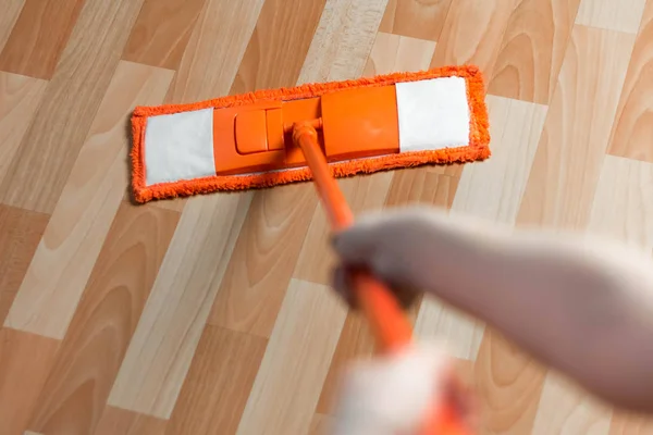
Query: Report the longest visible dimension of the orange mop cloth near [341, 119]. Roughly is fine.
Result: 42 cm end to end.
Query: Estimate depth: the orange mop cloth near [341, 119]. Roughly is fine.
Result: 141 cm.
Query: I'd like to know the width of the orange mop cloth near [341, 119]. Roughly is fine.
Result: Looks like 11 cm.
